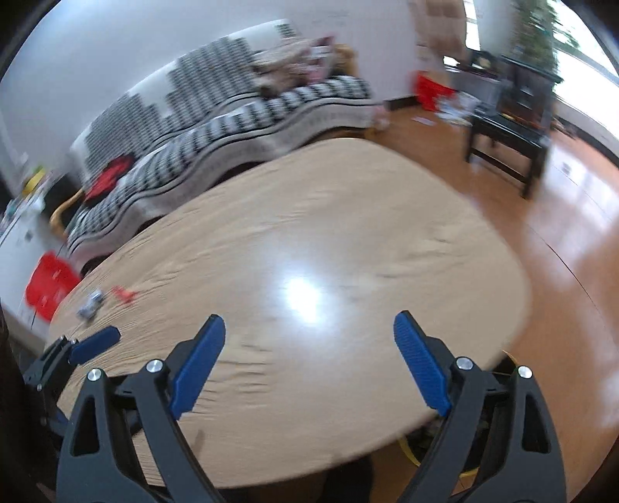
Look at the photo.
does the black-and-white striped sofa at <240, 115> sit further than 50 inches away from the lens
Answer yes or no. No.
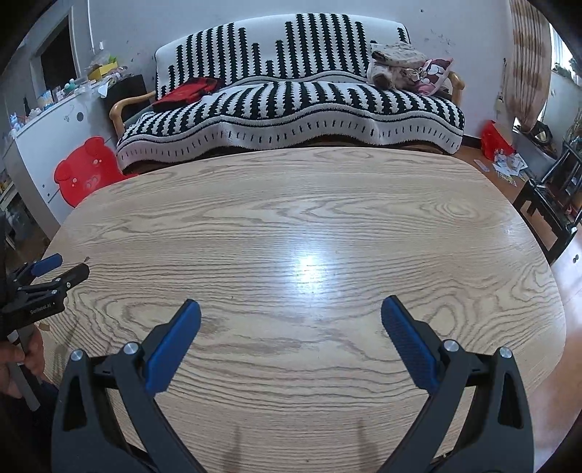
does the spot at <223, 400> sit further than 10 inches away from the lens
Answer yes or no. No.
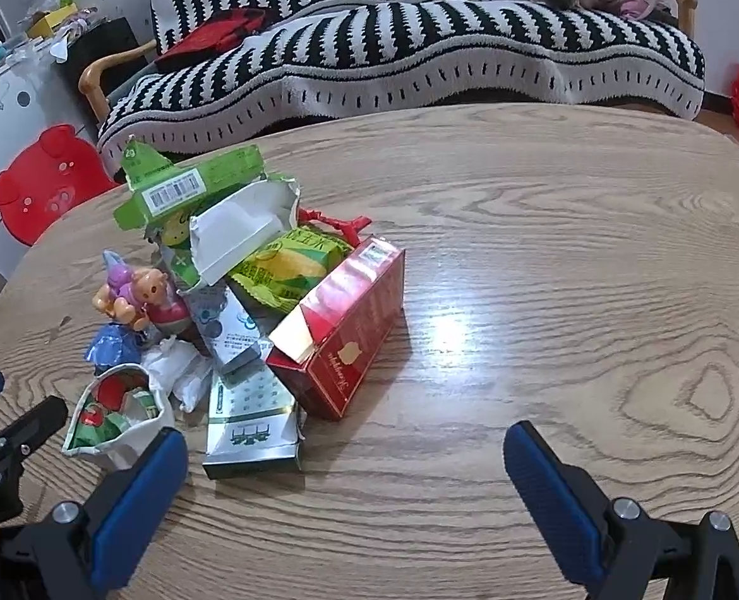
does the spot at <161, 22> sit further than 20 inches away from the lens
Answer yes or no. Yes.
